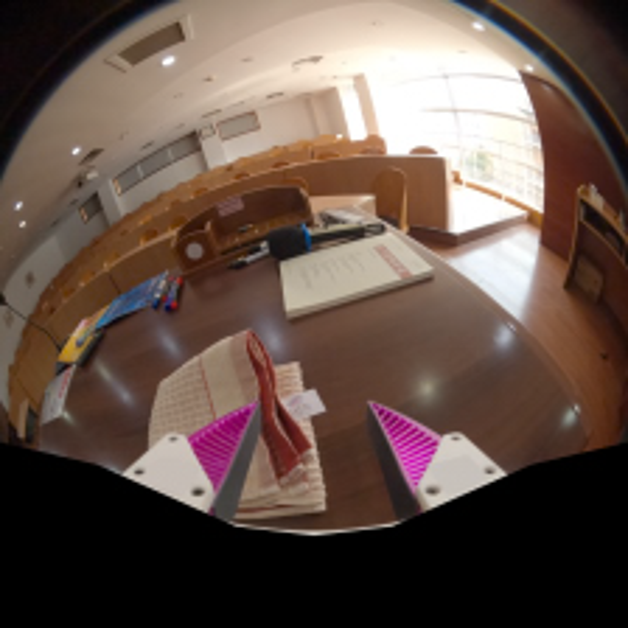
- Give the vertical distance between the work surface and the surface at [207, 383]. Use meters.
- 0.056 m
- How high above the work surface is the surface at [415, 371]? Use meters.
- 0.000 m
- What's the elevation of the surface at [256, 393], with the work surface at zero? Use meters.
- 0.049 m
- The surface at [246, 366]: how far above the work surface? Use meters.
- 0.063 m
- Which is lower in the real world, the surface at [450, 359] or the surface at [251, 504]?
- the surface at [450, 359]
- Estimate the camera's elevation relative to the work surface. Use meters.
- 0.240 m
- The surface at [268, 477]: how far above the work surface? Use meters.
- 0.035 m
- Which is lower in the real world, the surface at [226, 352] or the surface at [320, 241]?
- the surface at [320, 241]
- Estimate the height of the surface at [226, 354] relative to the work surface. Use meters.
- 0.073 m
